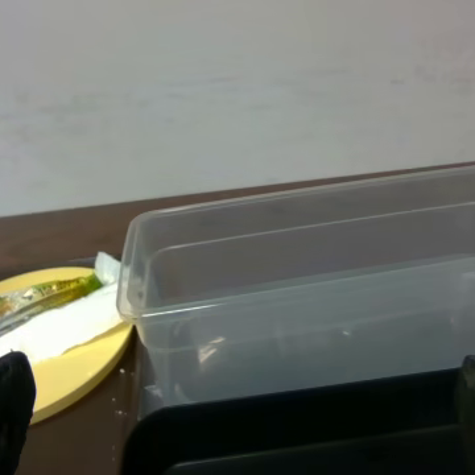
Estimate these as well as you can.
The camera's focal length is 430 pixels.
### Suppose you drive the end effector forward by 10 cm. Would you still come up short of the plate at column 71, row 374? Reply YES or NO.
YES

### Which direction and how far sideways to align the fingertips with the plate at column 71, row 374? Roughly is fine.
left by 13 cm

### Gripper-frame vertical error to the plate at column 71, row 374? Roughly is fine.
down by 16 cm

